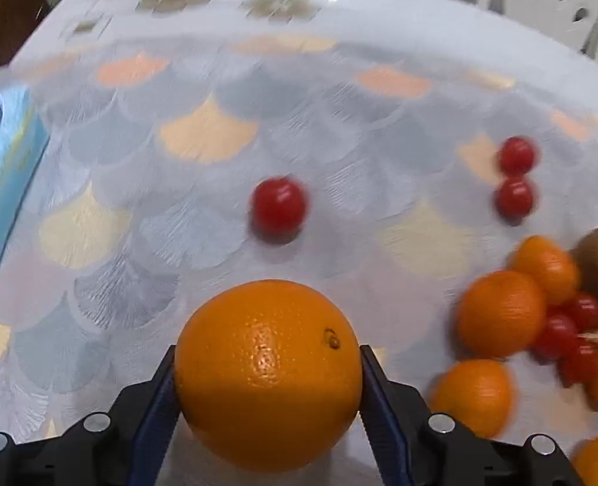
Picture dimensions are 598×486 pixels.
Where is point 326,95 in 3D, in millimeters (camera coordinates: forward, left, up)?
(227, -19, 98)

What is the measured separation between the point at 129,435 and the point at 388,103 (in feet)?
0.779

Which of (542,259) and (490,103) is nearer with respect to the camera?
(542,259)

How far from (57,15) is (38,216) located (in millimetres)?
321

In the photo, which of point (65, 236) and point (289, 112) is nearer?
point (65, 236)

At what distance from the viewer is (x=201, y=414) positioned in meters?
0.082

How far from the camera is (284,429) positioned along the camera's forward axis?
79 mm

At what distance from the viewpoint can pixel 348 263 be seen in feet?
0.601

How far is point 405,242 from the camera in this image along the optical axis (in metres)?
0.192

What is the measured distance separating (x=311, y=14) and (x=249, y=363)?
1.130ft

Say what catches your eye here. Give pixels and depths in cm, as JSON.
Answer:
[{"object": "patterned tablecloth", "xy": [209, 134], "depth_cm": 20.7}, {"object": "single cherry tomato", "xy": [279, 207], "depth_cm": 16.9}]

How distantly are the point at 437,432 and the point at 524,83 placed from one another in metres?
0.386

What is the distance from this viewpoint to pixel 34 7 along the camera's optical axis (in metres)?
1.012

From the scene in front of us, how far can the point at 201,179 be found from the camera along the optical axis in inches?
7.64

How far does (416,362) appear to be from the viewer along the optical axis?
16.5cm

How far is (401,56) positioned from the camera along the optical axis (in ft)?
0.937

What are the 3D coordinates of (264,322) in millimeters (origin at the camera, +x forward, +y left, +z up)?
(85, 8, -19)
